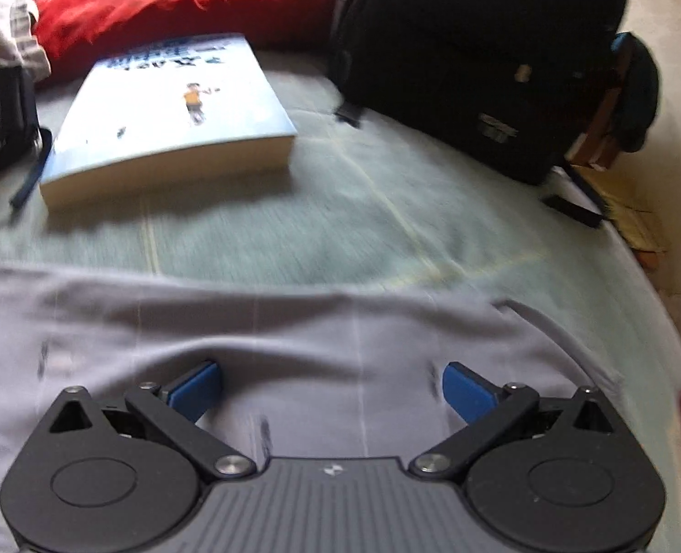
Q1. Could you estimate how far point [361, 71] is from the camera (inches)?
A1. 12.8 inches.

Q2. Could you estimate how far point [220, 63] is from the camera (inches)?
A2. 10.9 inches.

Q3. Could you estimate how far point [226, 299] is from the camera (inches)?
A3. 6.1 inches.

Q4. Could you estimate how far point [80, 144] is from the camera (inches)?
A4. 6.9 inches.

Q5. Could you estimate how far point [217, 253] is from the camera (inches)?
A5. 6.9 inches.

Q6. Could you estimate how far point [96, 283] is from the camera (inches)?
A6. 5.7 inches.

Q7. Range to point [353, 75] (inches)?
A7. 13.0 inches.

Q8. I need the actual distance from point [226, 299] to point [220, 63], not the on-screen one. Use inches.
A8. 10.3 inches.

